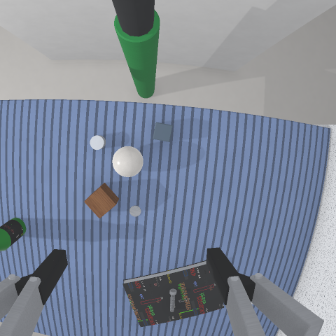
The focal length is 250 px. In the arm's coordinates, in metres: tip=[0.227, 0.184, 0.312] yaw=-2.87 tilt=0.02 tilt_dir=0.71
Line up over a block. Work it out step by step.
Block: at (162, 131)
Where the gripper would land: (145, 177)
Gap right in the picture ≈ 0.033 m
Gap up in the picture ≈ 0.088 m
Picture right, in the arm's axes = (cos(yaw), sin(yaw)) = (cos(-2.87), sin(-2.87)) = (-0.963, -0.268)
Picture up, in the arm's axes = (-sin(yaw), cos(yaw)) = (0.268, -0.963)
Move = gap right * picture right + gap up * picture up = 0.033 * (-0.963, -0.268) + 0.088 * (0.268, -0.963) = (-0.008, -0.094) m
Target = tip + move = (0.227, 0.184) + (-0.008, -0.094) = (0.219, 0.090) m
Distance to move = sqrt((-0.008)^2 + (-0.094)^2) = 0.094 m
Lined up before the move (within 0.02 m)? 0.094 >= 0.02, so no
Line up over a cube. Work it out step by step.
Cube: at (101, 200)
Where the gripper would land: (145, 177)
Gap right in the picture ≈ -0.081 m
Gap up in the picture ≈ -0.034 m
Picture right, in the arm's axes = (cos(yaw), sin(yaw)) = (cos(-2.87), sin(-2.87)) = (-0.963, -0.268)
Picture up, in the arm's axes = (-sin(yaw), cos(yaw)) = (0.268, -0.963)
Move = gap right * picture right + gap up * picture up = -0.081 * (-0.963, -0.268) + (-0.034) * (0.268, -0.963) = (0.069, 0.054) m
Target = tip + move = (0.227, 0.184) + (0.069, 0.054) = (0.296, 0.238) m
Distance to move = sqrt(0.069^2 + 0.054^2) = 0.088 m
Lined up before the move (within 0.02 m)? 0.088 >= 0.02, so no
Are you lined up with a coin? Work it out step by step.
Coin: at (135, 211)
Where the gripper would land: (145, 177)
Gap right in the picture ≈ -0.022 m
Gap up in the picture ≈ -0.069 m
Picture right, in the arm's axes = (cos(yaw), sin(yaw)) = (cos(-2.87), sin(-2.87)) = (-0.963, -0.268)
Picture up, in the arm's axes = (-sin(yaw), cos(yaw)) = (0.268, -0.963)
Move = gap right * picture right + gap up * picture up = -0.022 * (-0.963, -0.268) + (-0.069) * (0.268, -0.963) = (0.003, 0.072) m
Target = tip + move = (0.227, 0.184) + (0.003, 0.072) = (0.230, 0.256) m
Distance to move = sqrt(0.003^2 + 0.072^2) = 0.072 m
Lined up (within 0.02 m)? 0.072 >= 0.02, so no
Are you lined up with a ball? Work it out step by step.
Ball: at (127, 162)
Where the gripper would land: (145, 177)
Gap right in the picture ≈ -0.029 m
Gap up in the picture ≈ 0.038 m
Picture right, in the arm's axes = (cos(yaw), sin(yaw)) = (cos(-2.87), sin(-2.87)) = (-0.963, -0.268)
Picture up, in the arm's axes = (-sin(yaw), cos(yaw)) = (0.268, -0.963)
Move = gap right * picture right + gap up * picture up = -0.029 * (-0.963, -0.268) + 0.038 * (0.268, -0.963) = (0.038, -0.029) m
Target = tip + move = (0.227, 0.184) + (0.038, -0.029) = (0.265, 0.155) m
Distance to move = sqrt(0.038^2 + (-0.029)^2) = 0.048 m
Lined up (within 0.02 m)? 0.048 >= 0.02, so no
